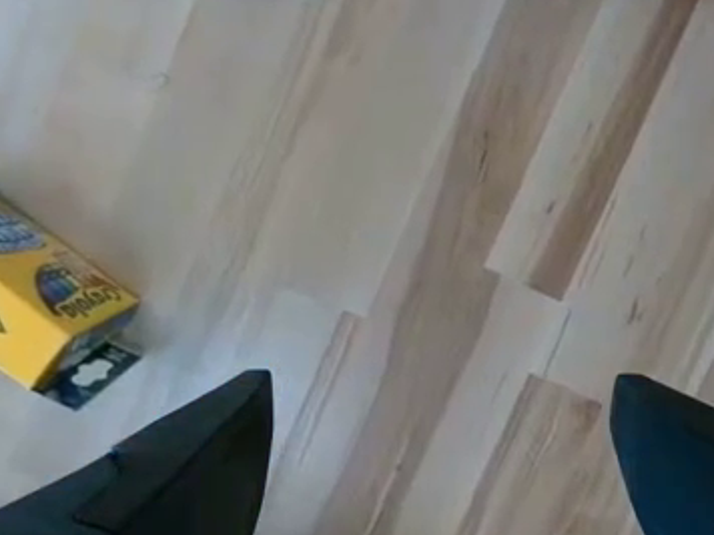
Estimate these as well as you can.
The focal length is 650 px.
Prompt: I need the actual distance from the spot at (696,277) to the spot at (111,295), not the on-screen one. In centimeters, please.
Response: Roughly 29.3 cm.

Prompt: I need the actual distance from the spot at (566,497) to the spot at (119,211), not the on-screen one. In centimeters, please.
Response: Roughly 27.2 cm.

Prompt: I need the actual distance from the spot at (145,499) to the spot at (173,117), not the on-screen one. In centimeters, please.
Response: Roughly 28.5 cm.

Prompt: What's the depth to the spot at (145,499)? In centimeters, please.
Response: Approximately 6.4 cm.

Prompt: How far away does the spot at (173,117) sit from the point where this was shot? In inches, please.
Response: About 12.7 in from the camera.

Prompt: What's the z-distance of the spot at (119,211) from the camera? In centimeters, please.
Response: I'd say 32.6 cm.

